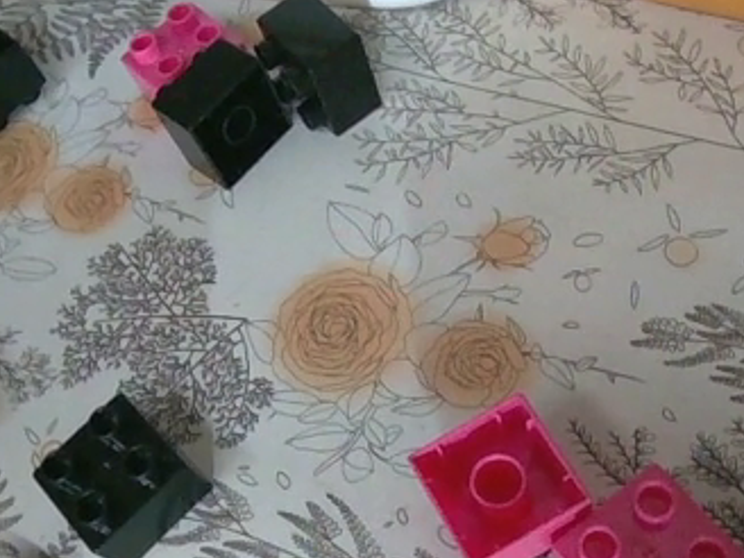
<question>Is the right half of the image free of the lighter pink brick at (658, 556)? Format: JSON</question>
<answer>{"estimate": "no"}</answer>
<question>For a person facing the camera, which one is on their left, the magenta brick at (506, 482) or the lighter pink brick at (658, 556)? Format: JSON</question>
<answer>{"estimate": "the lighter pink brick"}</answer>
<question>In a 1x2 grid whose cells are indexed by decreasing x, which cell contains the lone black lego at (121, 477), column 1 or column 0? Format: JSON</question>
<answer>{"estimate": "column 1"}</answer>
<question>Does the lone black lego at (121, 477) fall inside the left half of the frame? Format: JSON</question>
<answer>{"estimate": "yes"}</answer>
